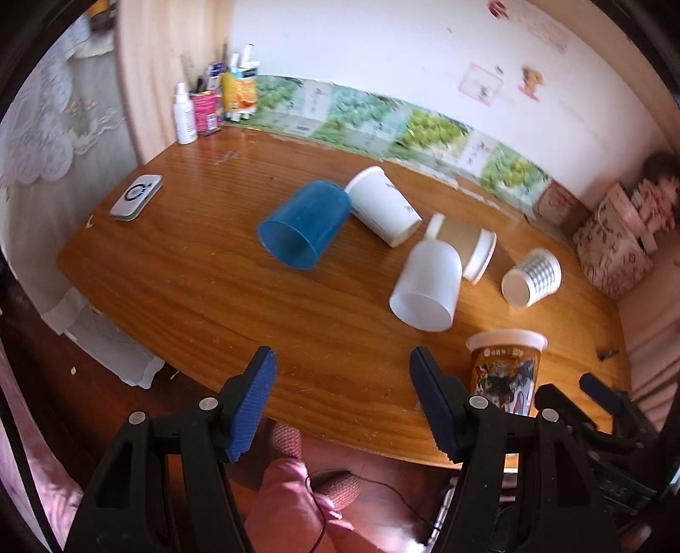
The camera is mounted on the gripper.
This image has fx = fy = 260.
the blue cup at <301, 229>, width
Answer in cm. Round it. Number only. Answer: 6
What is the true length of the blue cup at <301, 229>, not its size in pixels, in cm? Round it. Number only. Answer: 11
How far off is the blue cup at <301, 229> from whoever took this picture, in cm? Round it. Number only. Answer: 24
